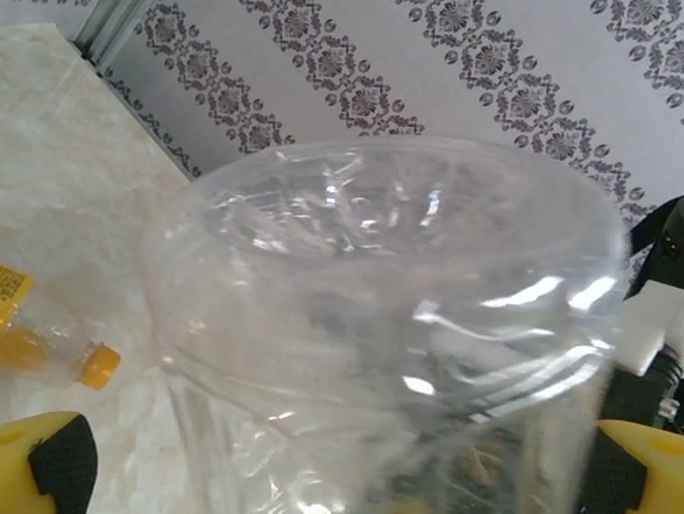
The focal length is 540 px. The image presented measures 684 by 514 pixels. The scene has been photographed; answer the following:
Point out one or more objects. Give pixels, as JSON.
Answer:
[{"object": "clear plastic bottle", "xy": [382, 323]}]

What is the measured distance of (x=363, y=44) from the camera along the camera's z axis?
0.60 m

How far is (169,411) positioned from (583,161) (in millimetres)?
479

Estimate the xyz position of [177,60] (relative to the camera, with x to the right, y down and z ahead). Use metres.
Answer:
(-0.209, -0.250, 0.673)

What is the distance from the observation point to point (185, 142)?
2.338 feet

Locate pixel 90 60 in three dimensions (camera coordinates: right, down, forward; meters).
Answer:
(-0.325, -0.253, 0.677)

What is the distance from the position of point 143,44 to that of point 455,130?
41.3cm

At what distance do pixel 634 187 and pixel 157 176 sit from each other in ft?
1.71

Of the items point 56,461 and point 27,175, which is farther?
point 27,175

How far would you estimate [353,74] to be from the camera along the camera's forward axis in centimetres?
61.3

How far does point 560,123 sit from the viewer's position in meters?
0.56

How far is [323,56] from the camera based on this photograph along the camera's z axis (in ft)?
2.02

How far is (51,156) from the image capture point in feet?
1.67

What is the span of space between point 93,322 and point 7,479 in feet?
1.33

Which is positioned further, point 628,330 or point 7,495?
point 628,330

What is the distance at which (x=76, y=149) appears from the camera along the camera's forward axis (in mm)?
538

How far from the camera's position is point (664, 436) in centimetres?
8.4

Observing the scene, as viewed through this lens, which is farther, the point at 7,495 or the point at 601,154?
the point at 601,154
